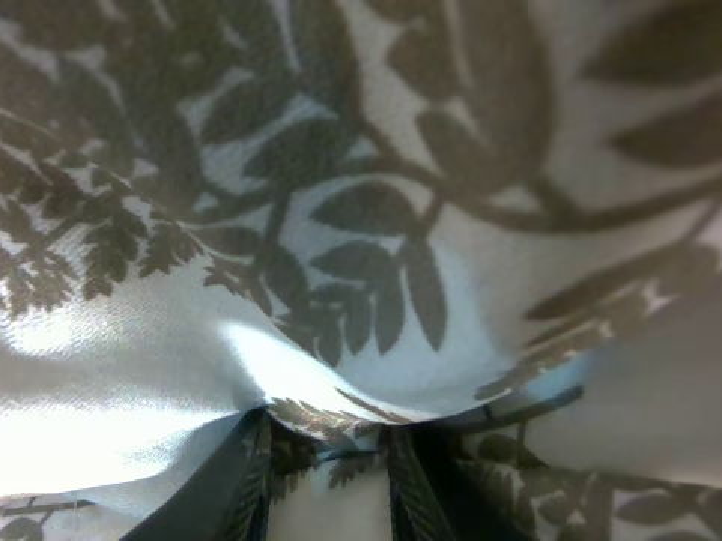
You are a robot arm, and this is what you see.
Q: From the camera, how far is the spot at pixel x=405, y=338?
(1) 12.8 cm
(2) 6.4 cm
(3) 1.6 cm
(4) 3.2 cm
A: (2)
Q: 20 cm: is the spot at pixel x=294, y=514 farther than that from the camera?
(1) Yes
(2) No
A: (2)
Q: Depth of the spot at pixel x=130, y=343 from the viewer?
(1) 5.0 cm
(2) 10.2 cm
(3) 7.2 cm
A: (3)
